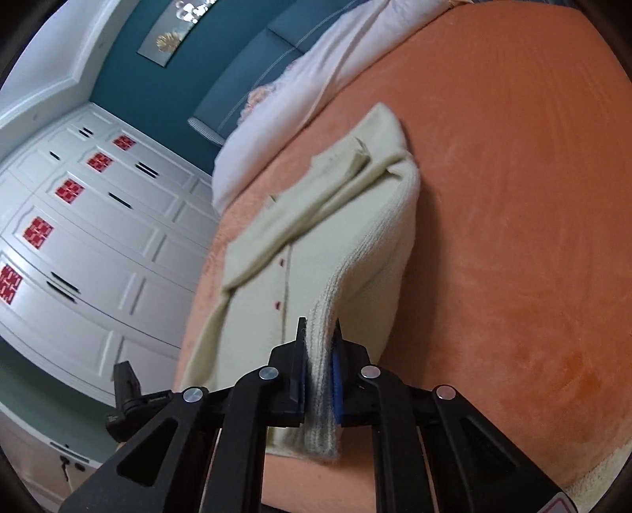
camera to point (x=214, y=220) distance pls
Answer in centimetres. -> 190.8 cm.
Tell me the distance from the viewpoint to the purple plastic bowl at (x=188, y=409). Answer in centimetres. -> Not in this picture.
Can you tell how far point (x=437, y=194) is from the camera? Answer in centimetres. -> 23.0 cm.
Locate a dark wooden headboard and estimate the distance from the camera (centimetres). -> Not in frame.
